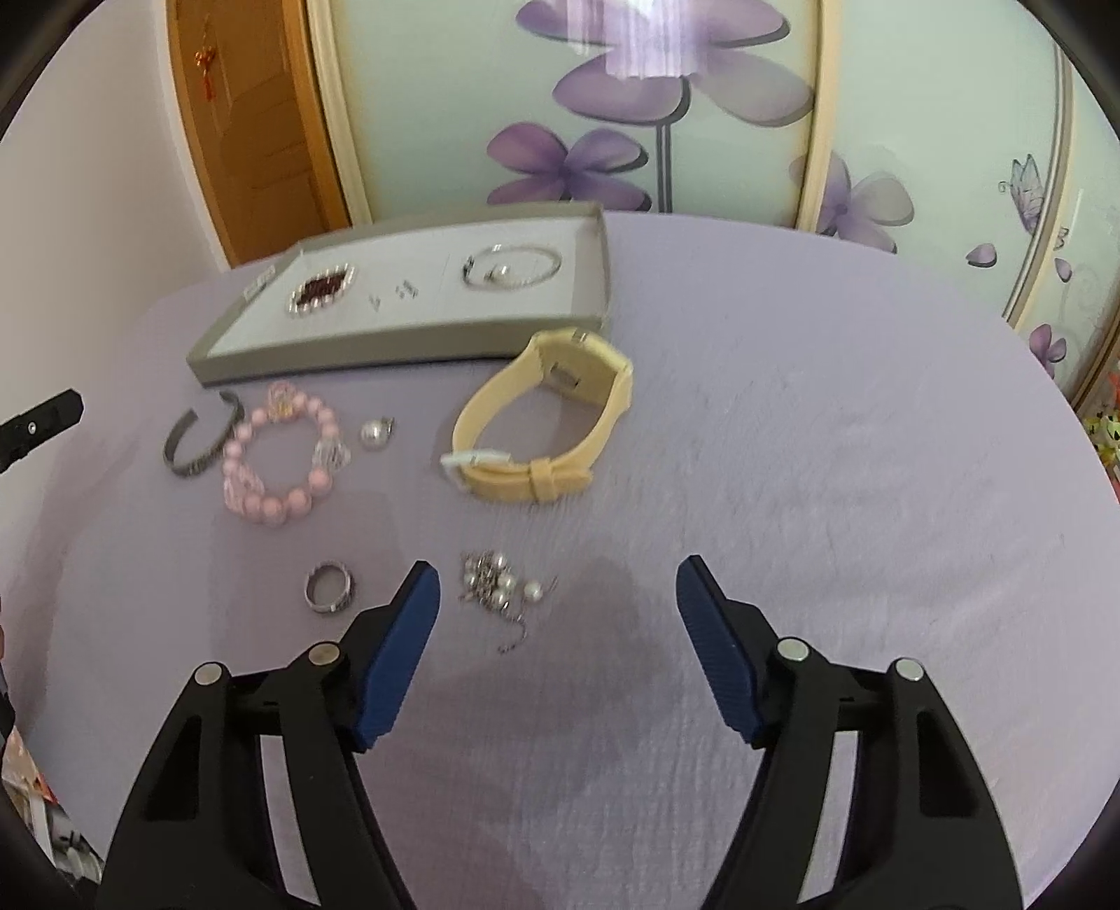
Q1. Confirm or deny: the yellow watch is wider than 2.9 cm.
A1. Yes.

